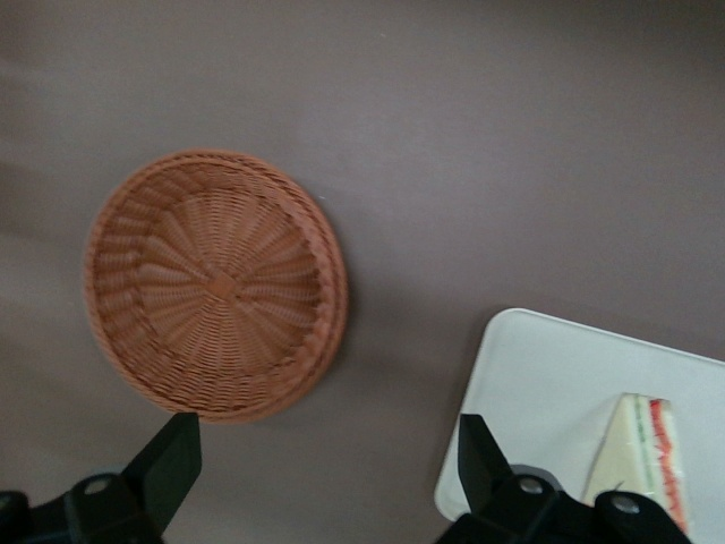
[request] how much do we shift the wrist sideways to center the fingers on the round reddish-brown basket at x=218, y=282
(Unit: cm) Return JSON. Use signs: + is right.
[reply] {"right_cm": -15.5}
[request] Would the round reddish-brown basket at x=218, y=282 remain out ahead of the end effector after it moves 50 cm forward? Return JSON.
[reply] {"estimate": false}
